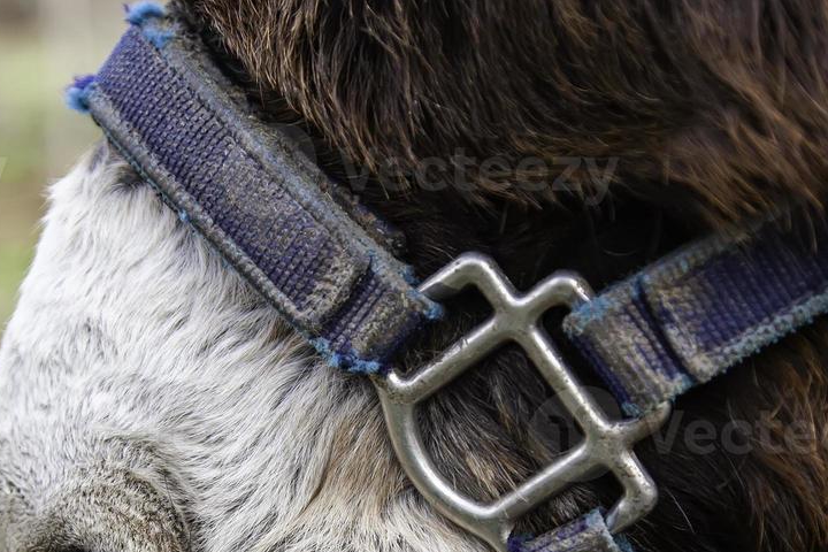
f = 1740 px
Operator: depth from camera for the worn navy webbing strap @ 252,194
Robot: roughly 36.1 centimeters
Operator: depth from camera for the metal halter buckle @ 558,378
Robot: roughly 34.9 centimeters
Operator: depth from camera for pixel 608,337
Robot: roughly 34.4 centimeters
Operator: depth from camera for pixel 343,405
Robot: roughly 37.0 centimeters
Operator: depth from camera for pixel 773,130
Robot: roughly 32.4 centimeters
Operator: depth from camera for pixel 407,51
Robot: roughly 34.0 centimeters
